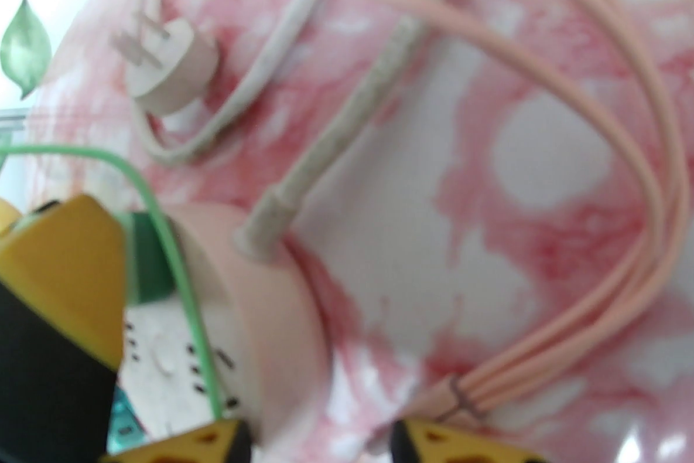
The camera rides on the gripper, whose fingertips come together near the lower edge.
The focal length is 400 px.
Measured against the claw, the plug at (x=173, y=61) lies left.
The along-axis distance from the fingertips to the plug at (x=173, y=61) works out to 72mm.
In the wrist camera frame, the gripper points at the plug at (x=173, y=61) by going up.
